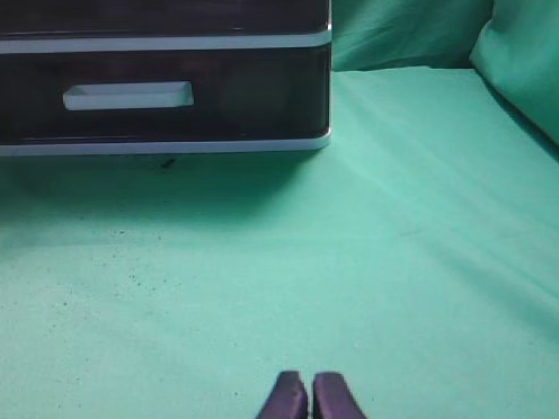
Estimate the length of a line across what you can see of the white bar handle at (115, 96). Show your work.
Physical size ≈ 9.5 cm
Edge pixels: (63, 98), (191, 94)
Size in the image = sqrt((191 - 63)^2 + (98 - 94)^2) = 128 px
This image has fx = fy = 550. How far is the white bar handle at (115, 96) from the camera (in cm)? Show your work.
Distance = focal length * physical size / size in the image = 550 * 9.5 / 128 = 40.8 cm
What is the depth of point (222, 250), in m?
0.356
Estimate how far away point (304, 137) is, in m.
0.457
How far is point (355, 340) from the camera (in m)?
0.293
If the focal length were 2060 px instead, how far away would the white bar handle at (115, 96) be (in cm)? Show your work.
Distance = focal length * physical size / size in the image = 2060 * 9.5 / 128 = 152.9 cm
